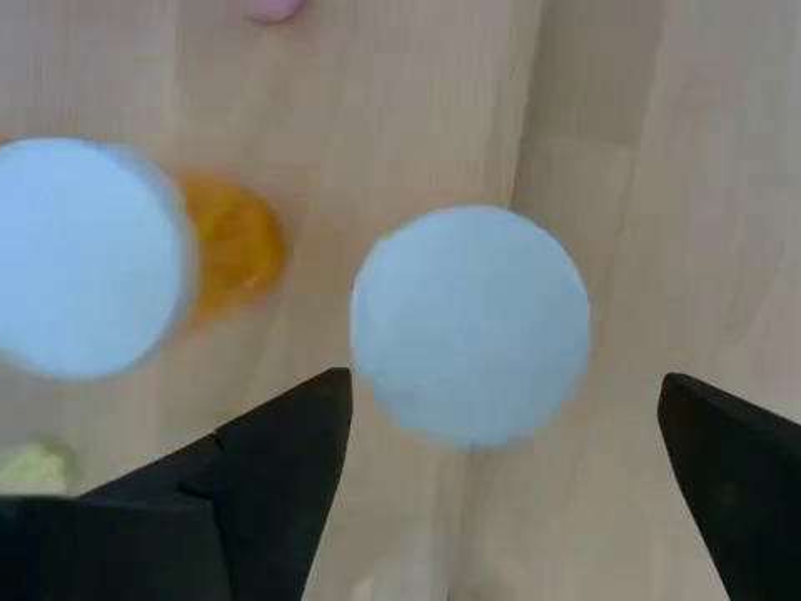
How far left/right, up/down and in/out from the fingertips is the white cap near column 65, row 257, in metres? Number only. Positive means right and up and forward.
-0.082, 0.030, -0.002

